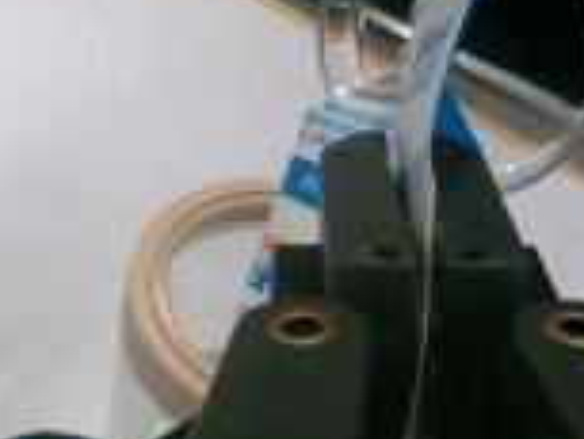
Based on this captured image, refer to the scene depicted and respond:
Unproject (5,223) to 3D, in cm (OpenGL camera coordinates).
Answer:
(-11.1, -0.2, -32.8)

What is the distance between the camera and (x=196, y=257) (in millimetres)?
224

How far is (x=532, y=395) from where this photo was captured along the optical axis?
71mm

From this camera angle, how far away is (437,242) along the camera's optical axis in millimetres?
90

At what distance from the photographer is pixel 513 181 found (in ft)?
0.706

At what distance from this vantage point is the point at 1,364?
28.9 centimetres

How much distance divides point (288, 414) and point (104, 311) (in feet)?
0.843

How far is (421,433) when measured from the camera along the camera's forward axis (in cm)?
9.0

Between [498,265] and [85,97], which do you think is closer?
[498,265]

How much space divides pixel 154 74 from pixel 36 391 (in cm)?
17.9

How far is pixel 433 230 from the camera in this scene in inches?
3.61

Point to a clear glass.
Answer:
(475,40)

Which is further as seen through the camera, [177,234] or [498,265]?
[177,234]

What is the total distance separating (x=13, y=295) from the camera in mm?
308

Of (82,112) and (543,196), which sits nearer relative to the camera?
(82,112)

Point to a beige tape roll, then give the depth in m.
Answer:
[169, 288], 0.213 m

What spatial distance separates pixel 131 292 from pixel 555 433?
0.155m

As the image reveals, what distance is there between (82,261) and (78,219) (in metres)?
0.021

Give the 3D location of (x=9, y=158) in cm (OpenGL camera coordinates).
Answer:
(-11.7, 2.5, -35.1)
